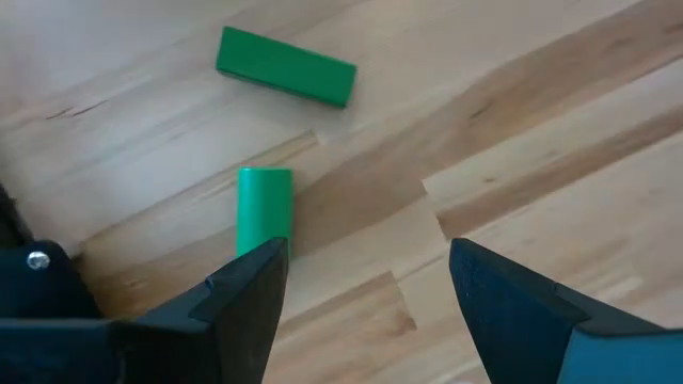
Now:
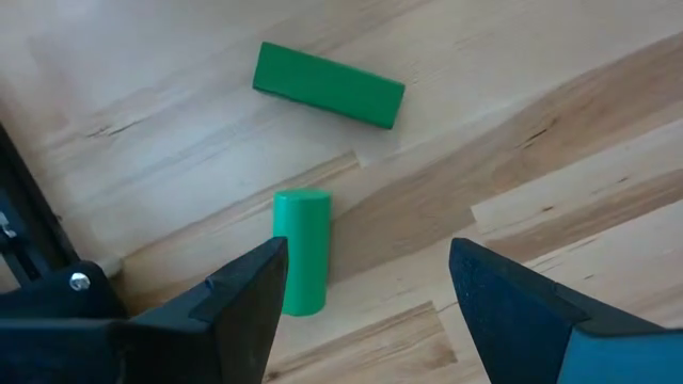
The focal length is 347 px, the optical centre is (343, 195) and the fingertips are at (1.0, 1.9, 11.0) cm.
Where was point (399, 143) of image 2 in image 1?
[354, 122]
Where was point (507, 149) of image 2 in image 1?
[451, 127]
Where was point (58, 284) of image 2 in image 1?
[13, 263]
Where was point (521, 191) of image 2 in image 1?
[465, 165]
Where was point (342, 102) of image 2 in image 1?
[300, 83]
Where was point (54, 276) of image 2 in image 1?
[10, 255]
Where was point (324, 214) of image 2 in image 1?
[286, 187]
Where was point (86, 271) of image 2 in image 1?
[45, 250]
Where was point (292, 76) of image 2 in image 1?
[253, 58]
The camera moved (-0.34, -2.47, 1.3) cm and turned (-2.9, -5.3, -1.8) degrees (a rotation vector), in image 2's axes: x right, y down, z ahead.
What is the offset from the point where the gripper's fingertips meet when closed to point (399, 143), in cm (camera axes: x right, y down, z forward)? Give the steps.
Match in image 1: (354, 122)
Lens distortion: small
With the camera's turn undone = (354, 122) rotated by (2.9, 5.3, 1.8) degrees = (389, 104)
Shift in y = 104 - 143 = -39 px
Pixels from centre = 104 - 195 = -91 px
Depth = (focal length * move down - pixels from centre * move ahead) / shift = (347 * (-2.47) - (-91) * 1.3) / (-39) = (-857.09 - (-118.3)) / (-39) = -738.79 / (-39) = 18.9 cm
Right of the camera = (x - centre x) * depth / focal length = (399 - 343) * 18.9 / 347 = 3.1 cm
Down from the camera = (y - centre y) * depth / focal length = (143 - 195) * 18.9 / 347 = -2.8 cm
Offset = (right, down, depth) - fingertips = (3.1, -2.8, 18.9) - (1.0, 1.9, 11.0) = (2.1, -4.7, 7.9) cm
If I closed now, would that point be between the fingertips? no
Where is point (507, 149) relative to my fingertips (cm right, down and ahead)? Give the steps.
Match in image 1: (451, 127)
Lens distortion: small
With the camera's turn undone = (451, 127) rotated by (2.9, 5.3, 1.8) degrees = (491, 110)
Shift in y = 110 - 149 = -39 px
Pixels from centre = 110 - 195 = -85 px
Depth = (focal length * move down - pixels from centre * move ahead) / shift = (347 * (-2.47) - (-85) * 1.3) / (-39) = (-857.09 - (-110.5)) / (-39) = -746.59 / (-39) = 19.1 cm
Right of the camera = (x - centre x) * depth / focal length = (507 - 343) * 19.1 / 347 = 9.0 cm
Down from the camera = (y - centre y) * depth / focal length = (149 - 195) * 19.1 / 347 = -2.5 cm
Offset = (right, down, depth) - fingertips = (9.0, -2.5, 19.1) - (1.0, 1.9, 11.0) = (8.0, -4.4, 8.1) cm
If I closed now, would that point be between the fingertips? no
